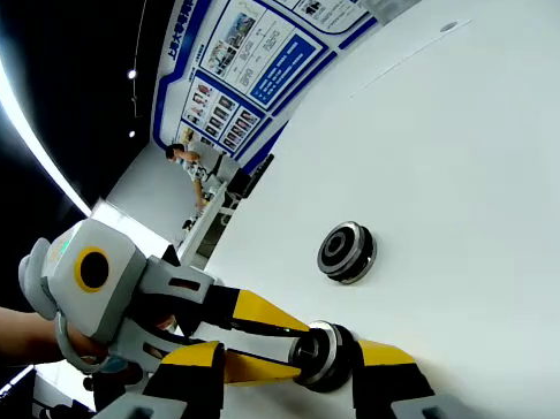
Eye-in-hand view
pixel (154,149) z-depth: 4204 mm
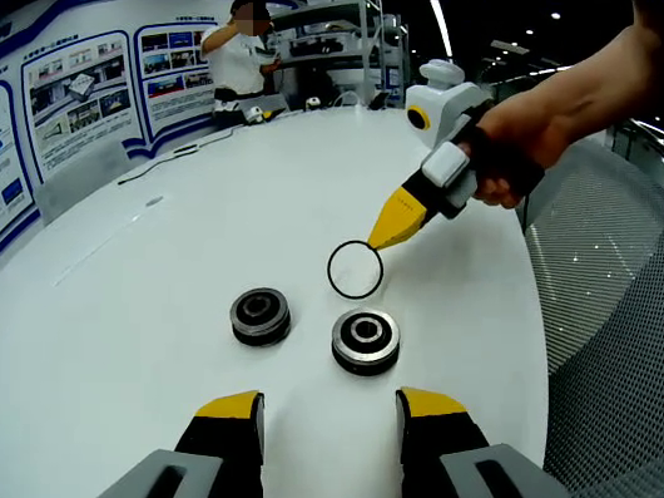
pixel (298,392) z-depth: 140 mm
